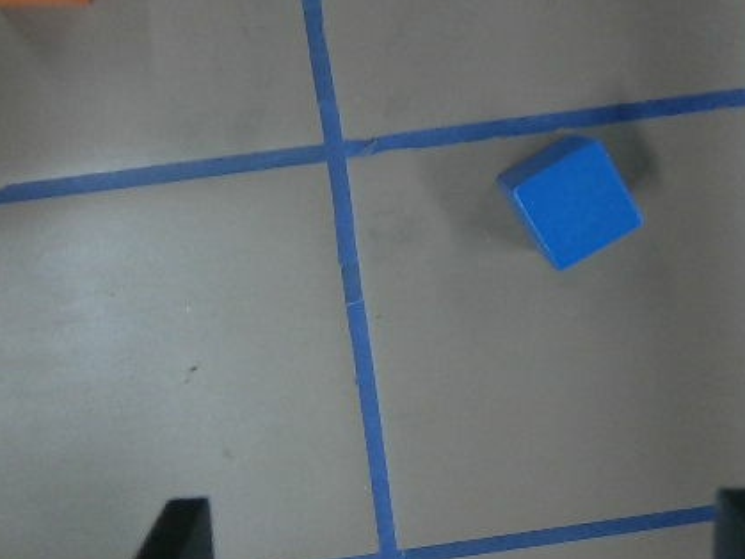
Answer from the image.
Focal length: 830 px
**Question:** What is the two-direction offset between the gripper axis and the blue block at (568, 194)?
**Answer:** 7.0 cm right / 4.0 cm up.

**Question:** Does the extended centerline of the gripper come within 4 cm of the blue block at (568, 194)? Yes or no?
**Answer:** No.

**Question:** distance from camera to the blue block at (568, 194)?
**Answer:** 40.1 cm.

